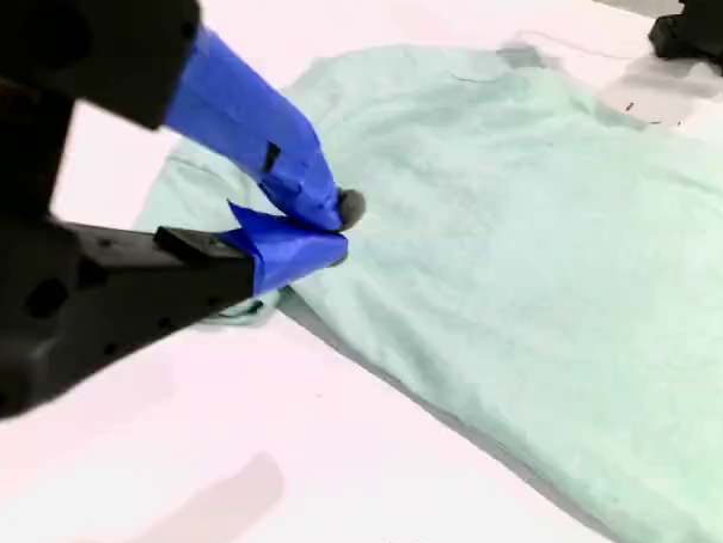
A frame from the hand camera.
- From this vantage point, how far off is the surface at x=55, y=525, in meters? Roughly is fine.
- 0.14 m
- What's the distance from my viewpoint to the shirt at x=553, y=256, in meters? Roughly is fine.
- 0.20 m
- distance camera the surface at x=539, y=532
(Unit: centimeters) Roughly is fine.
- 14 cm
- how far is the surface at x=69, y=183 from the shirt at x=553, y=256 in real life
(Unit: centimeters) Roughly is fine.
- 21 cm
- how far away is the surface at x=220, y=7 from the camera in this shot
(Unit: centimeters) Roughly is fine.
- 36 cm
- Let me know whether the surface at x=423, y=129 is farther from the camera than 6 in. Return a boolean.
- true
